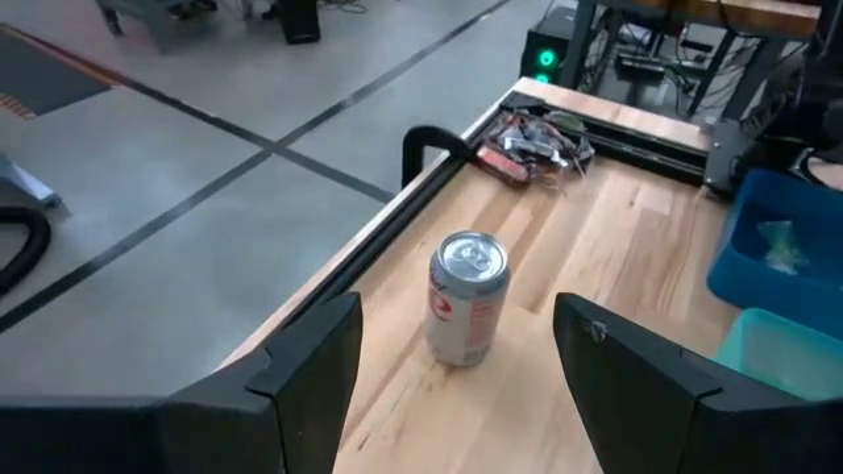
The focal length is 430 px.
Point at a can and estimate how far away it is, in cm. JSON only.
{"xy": [469, 267], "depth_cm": 32.6}
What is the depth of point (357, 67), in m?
2.91
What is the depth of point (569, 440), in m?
0.36
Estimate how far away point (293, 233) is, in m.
1.75
